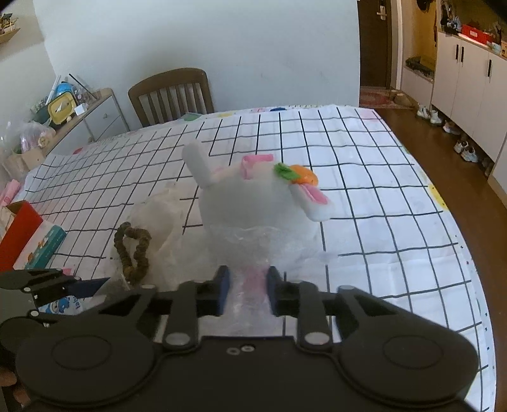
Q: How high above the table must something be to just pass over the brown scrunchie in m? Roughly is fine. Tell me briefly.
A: It reaches 0.03 m.
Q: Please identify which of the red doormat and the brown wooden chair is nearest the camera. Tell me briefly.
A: The brown wooden chair, by the look of it.
